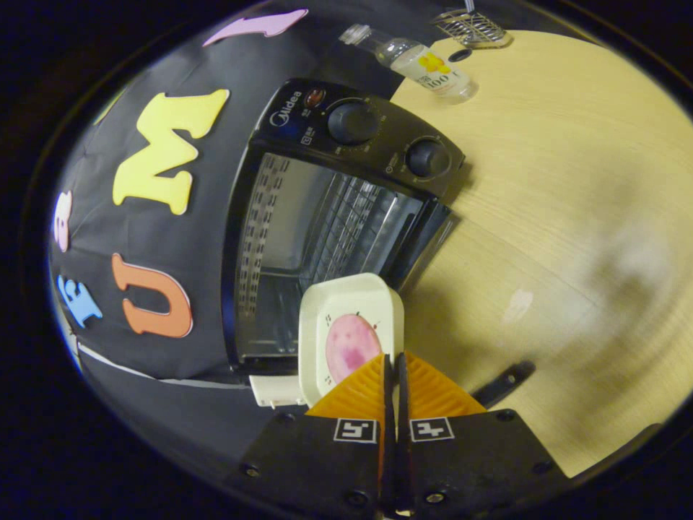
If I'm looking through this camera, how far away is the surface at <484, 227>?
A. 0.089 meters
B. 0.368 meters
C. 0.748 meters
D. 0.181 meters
D. 0.181 meters
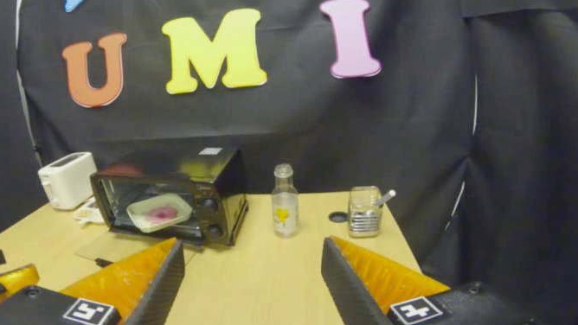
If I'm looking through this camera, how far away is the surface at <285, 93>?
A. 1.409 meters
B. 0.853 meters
B. 0.853 meters
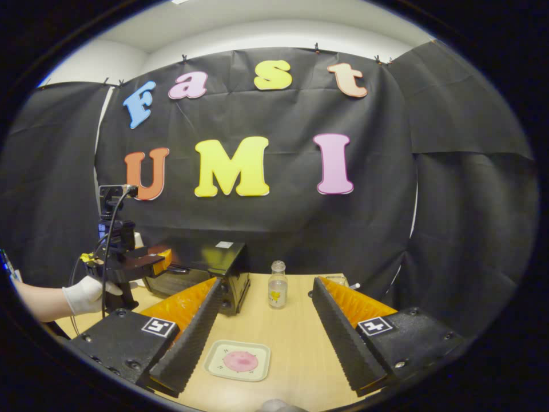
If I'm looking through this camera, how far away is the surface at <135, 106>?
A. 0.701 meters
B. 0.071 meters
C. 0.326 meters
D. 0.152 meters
A. 0.701 meters
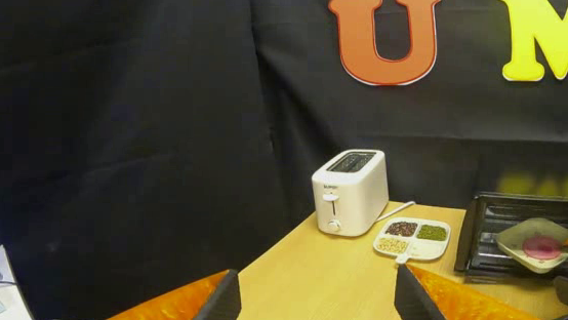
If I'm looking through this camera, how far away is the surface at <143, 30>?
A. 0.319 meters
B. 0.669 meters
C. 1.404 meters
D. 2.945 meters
B. 0.669 meters
